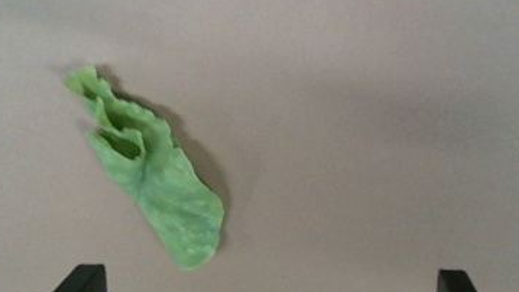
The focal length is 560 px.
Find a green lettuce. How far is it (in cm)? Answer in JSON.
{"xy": [135, 145], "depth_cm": 36.0}
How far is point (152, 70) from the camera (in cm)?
34.5
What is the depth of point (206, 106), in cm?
35.5
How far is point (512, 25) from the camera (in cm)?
33.9
